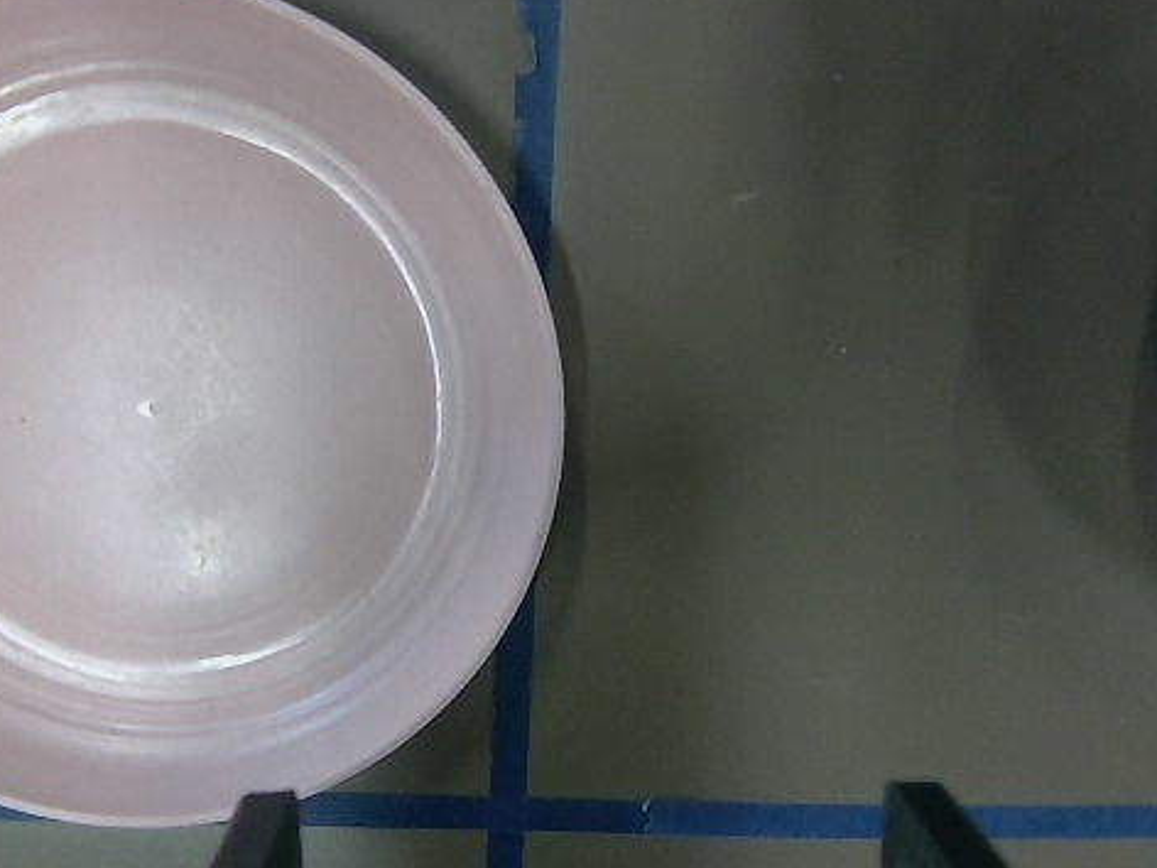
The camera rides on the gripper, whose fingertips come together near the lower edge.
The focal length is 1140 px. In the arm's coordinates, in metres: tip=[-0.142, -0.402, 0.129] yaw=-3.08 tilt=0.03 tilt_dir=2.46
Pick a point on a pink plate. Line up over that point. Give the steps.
Pink plate: pixel (136, 403)
Spot straight below the gripper: (538, 569)
Error right in the picture ≈ -0.100 m
Error up in the picture ≈ 0.047 m
Picture right, in the arm's axes = (cos(yaw), sin(yaw)) = (cos(-3.08), sin(-3.08)) = (-0.998, -0.062)
Picture up, in the arm's axes = (-sin(yaw), cos(yaw)) = (0.062, -0.998)
Move = error right × picture right + error up × picture up = -0.100 × (-0.998, -0.062) + 0.047 × (0.062, -0.998) = (0.103, -0.041) m
Goal = tip + move = (-0.142, -0.402) + (0.103, -0.041) = (-0.039, -0.443) m
Length of the move = √(0.103² + (-0.041)²) = 0.111 m
Lined up before moving (within 0.02 m)? 0.111 ≥ 0.02, so no
